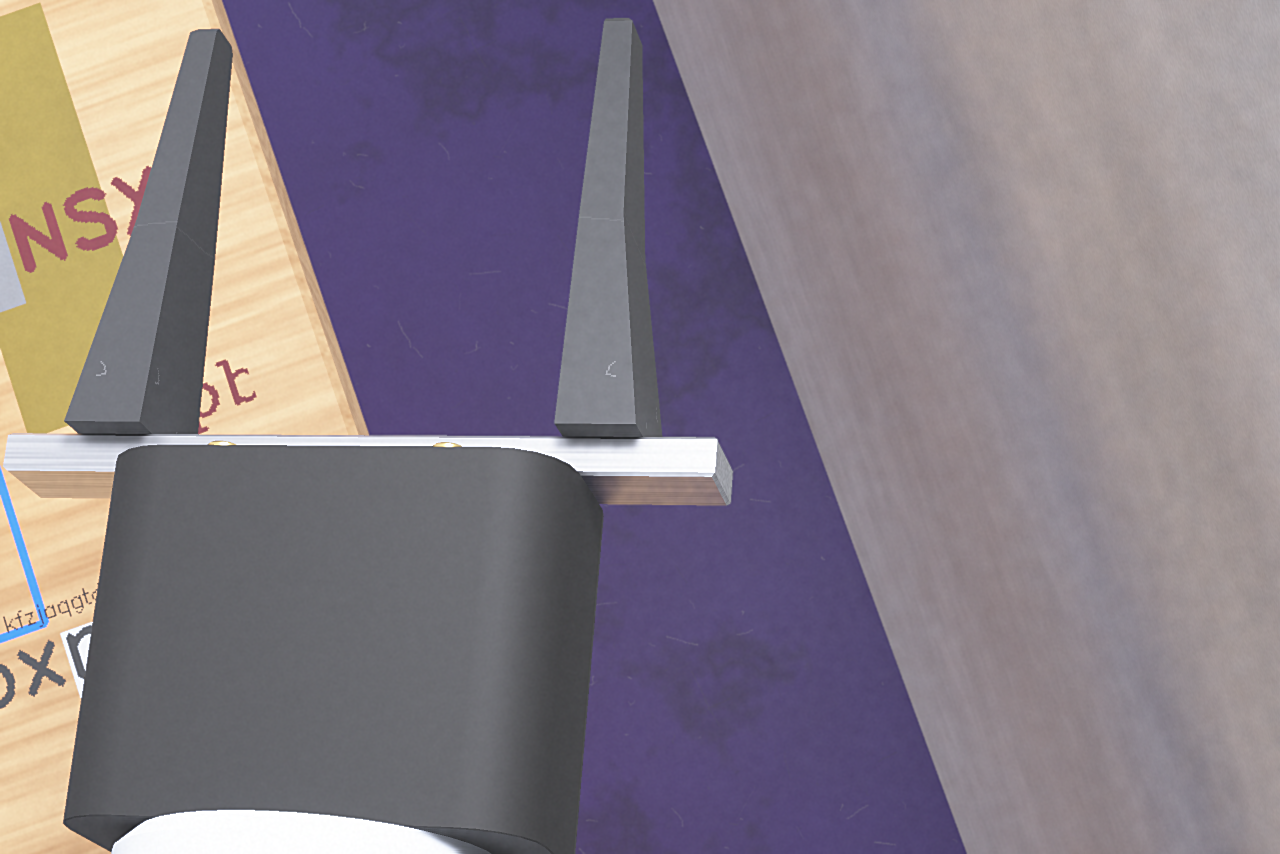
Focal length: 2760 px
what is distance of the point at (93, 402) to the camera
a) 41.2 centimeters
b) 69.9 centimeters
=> a
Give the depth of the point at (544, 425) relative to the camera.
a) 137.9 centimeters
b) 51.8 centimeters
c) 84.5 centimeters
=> a
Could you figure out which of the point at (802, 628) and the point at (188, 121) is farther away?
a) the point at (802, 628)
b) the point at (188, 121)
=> a
